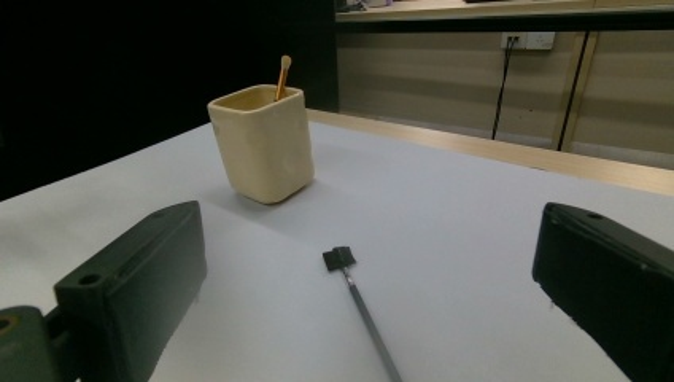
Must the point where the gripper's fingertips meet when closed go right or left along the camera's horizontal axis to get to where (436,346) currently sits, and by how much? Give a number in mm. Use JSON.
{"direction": "right", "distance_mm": 56}

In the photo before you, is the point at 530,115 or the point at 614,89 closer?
the point at 614,89

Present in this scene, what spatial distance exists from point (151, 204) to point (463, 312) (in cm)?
36.4

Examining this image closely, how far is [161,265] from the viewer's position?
0.229 ft

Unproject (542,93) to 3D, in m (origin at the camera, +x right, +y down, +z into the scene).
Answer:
(0.779, -0.371, 1.289)

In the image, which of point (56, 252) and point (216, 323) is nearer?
point (216, 323)

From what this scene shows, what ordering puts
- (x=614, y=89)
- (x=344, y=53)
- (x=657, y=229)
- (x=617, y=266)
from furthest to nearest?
1. (x=344, y=53)
2. (x=614, y=89)
3. (x=657, y=229)
4. (x=617, y=266)

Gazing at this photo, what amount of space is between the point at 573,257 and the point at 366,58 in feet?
5.569

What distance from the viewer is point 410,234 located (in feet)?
1.041

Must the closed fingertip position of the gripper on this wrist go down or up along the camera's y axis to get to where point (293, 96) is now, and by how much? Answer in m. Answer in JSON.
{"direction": "up", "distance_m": 0.106}

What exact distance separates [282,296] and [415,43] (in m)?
1.450

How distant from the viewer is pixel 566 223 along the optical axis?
7.8cm

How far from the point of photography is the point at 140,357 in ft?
0.207

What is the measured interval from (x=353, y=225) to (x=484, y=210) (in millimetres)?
128

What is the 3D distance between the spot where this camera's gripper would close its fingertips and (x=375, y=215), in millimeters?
238

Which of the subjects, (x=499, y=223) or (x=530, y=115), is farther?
(x=530, y=115)

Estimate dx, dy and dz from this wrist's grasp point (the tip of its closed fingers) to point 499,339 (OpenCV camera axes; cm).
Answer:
(9.7, 8.7, 10.8)

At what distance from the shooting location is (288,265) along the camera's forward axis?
0.300 meters

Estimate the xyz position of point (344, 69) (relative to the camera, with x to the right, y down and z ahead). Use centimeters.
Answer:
(4.3, -62.1, 174.6)

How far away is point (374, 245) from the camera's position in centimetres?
31.0

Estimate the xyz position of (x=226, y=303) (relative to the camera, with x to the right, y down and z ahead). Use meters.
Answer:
(-0.086, 0.088, 0.271)

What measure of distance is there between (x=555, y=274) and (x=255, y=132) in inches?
11.54

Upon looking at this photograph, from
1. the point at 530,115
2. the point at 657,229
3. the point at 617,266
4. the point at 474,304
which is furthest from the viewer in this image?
the point at 530,115

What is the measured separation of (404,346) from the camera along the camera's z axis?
0.736ft

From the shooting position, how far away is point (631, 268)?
0.064m

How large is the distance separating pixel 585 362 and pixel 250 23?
40.56 inches

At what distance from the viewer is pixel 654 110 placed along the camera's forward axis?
1.133 metres
